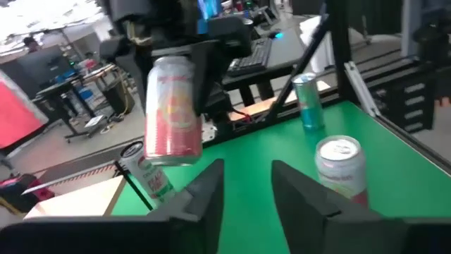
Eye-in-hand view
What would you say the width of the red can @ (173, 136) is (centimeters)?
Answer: Roughly 5.0 cm.
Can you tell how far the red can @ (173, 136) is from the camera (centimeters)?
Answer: The camera is 23.6 cm from the red can @ (173, 136).
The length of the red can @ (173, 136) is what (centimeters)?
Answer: 12.1 cm.
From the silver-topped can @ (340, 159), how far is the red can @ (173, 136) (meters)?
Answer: It's about 0.217 m.
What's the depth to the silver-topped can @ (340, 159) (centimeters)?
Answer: That's 29.9 cm.
